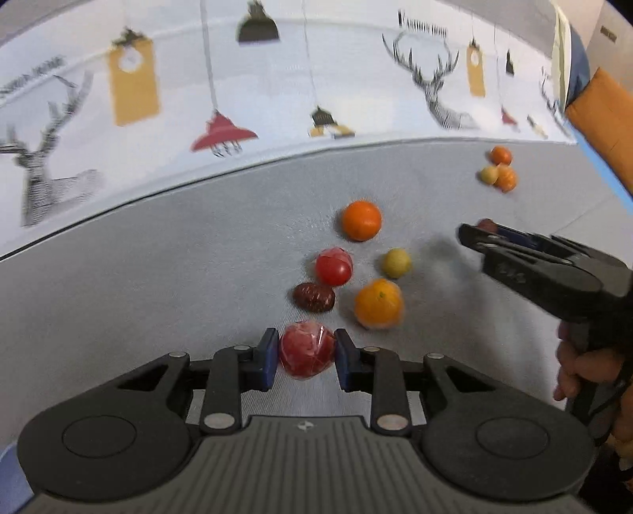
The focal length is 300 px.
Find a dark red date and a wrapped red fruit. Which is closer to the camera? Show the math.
Dark red date: pixel (315, 297), depth ≈ 22.3 cm
Wrapped red fruit: pixel (307, 353), depth ≈ 12.9 cm
Compare the depths: 12.9 < 22.3
Closer to the camera: wrapped red fruit
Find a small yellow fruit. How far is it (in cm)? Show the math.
Position in the image: (397, 262)
Opposite edges: (381, 274), (408, 253)
Apparent size = √((408 − 381)² + (274 − 253)²) = 34 px
Real size ≈ 2.9 cm
Depth = focal length × real size ÷ apparent size = 300 × 2.9 ÷ 34 = 25.6 cm
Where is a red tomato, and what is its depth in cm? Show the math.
Position in the image: (333, 266)
Opposite edges: (314, 272), (352, 262)
Apparent size = √((352 − 314)² + (272 − 262)²) = 39 px
Real size ≈ 3.1 cm
Depth = focal length × real size ÷ apparent size = 300 × 3.1 ÷ 39 = 23.8 cm
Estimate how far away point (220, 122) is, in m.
0.32
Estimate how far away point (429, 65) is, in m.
0.40
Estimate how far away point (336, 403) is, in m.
0.19
